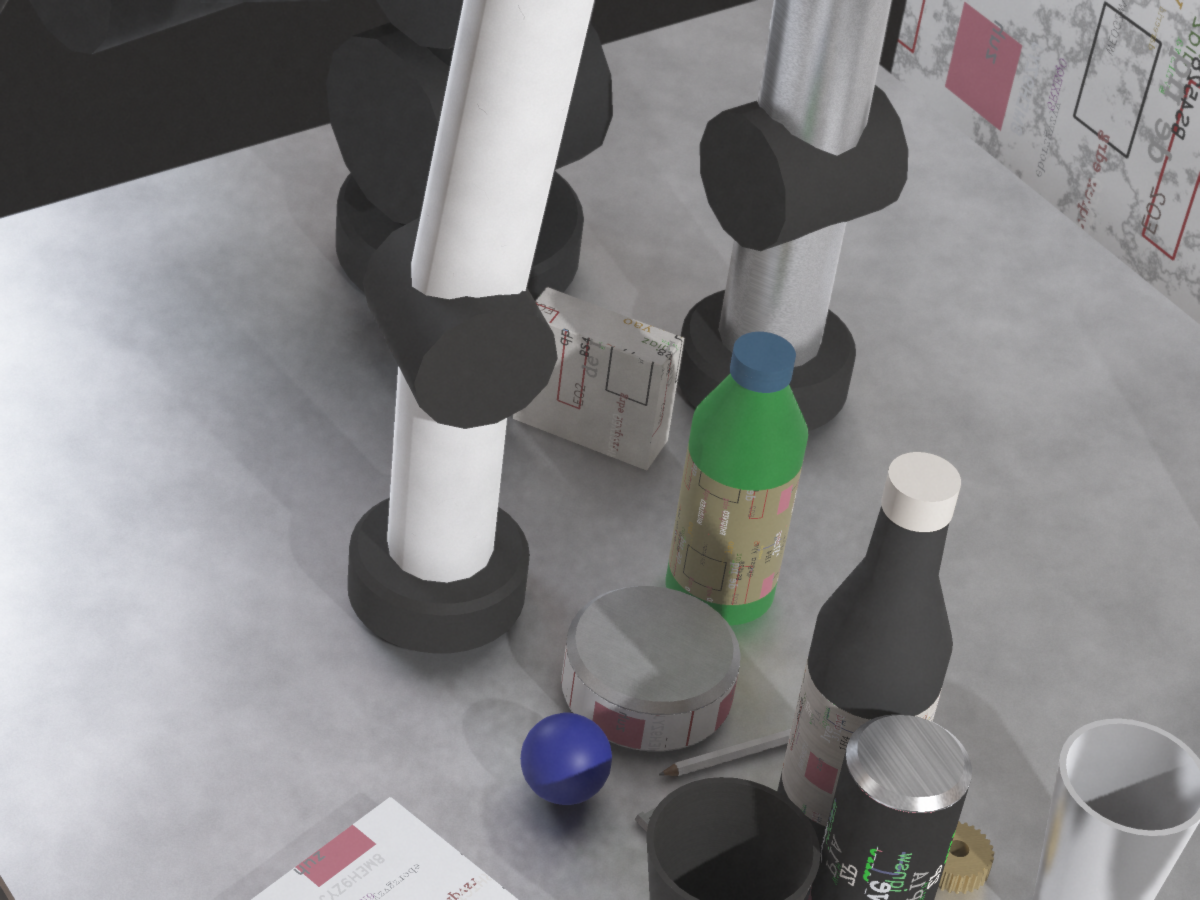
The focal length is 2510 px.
Calculate the distance from the can at x=651, y=667 to the ball at x=566, y=758. -> 0.08 meters
Calculate the distance from the surface at x=980, y=594 to the surface at x=578, y=358. -> 0.24 meters
Calculate the distance from the bottle at x=876, y=634 to the surface at x=545, y=400. -> 0.35 meters
Calculate the distance from the surface at x=510, y=22 to the surface at x=915, y=494. -> 0.25 meters
Calculate the distance from the surface at x=578, y=612 to the surface at x=687, y=322. -> 0.24 meters
Which one is less deep in the scene, the surface at x=687, y=322 or the bottle at x=876, y=634? -> the bottle at x=876, y=634
Is it more than 1.8 meters from the camera to the can at x=651, y=667? -> no
Depth of the surface at x=980, y=594 from the viewer? -> 1.31 meters
